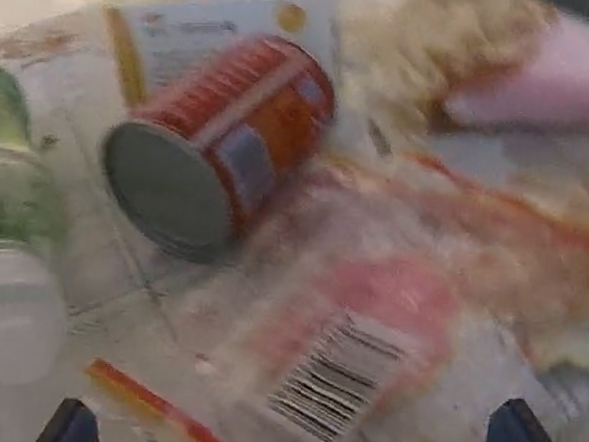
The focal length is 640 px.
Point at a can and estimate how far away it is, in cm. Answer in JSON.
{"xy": [200, 160], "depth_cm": 21.9}
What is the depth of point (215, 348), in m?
0.222
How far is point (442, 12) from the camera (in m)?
0.320
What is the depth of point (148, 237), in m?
0.267
